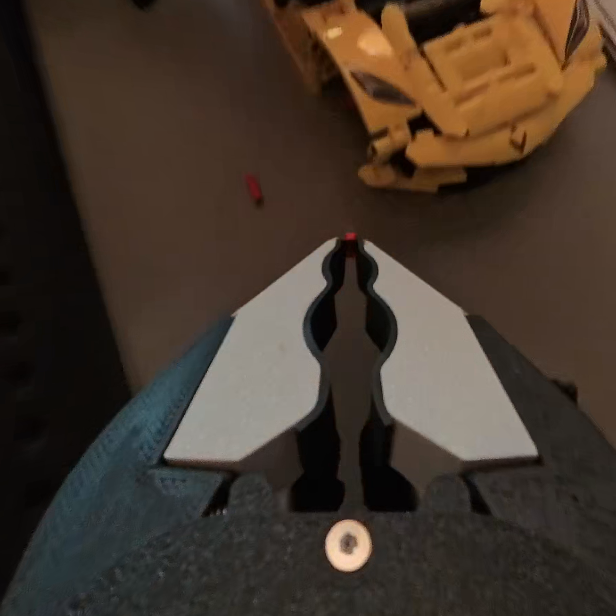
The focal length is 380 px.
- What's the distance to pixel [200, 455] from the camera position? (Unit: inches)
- It's roughly 2.7 inches from the lens.
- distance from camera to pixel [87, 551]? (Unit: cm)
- 5.9 centimeters, roughly.
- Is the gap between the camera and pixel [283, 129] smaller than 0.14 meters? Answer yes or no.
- No
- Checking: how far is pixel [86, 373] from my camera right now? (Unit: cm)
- Pixel [86, 373] sits about 16.4 centimeters away.
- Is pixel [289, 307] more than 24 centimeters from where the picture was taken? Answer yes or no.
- No
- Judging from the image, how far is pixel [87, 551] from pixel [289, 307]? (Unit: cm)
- ~5.9 centimeters
